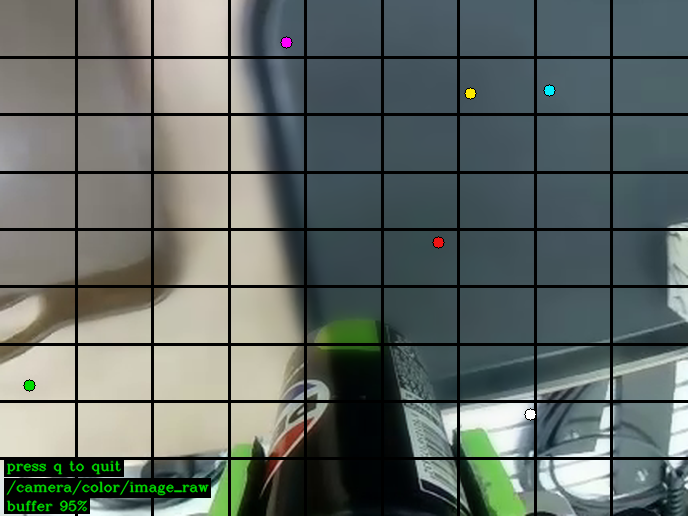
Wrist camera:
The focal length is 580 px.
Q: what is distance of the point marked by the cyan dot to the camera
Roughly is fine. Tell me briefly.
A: 283 millimetres or so.
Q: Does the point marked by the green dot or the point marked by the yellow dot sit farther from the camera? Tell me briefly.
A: The point marked by the green dot is further away.
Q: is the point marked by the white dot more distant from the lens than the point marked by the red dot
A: Yes.
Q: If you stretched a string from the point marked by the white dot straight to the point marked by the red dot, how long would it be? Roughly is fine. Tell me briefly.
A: roughly 279 millimetres
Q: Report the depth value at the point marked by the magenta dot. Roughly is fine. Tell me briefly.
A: 277 millimetres, roughly.
